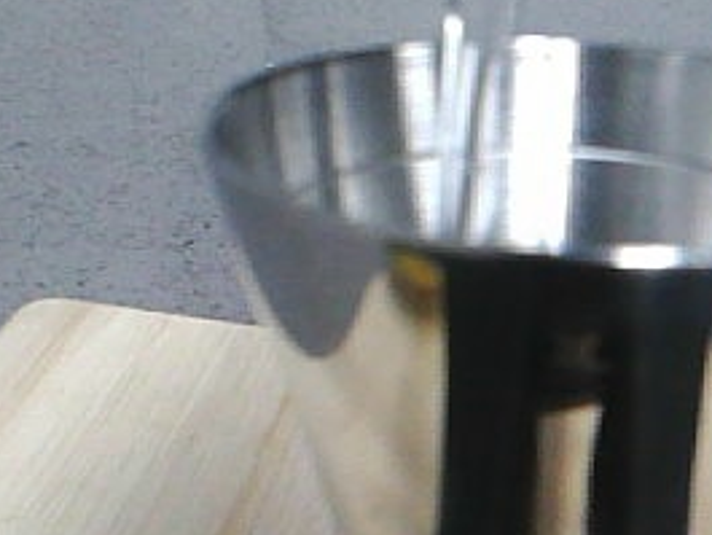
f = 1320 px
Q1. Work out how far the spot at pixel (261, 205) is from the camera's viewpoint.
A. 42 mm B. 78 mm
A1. B.

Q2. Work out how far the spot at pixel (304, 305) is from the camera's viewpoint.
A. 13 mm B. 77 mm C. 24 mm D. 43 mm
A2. B.

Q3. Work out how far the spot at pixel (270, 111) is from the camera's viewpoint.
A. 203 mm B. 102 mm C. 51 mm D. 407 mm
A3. B.

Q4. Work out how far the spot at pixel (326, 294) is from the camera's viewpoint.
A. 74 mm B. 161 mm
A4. A.

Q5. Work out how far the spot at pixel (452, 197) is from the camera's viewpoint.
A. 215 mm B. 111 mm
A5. B.

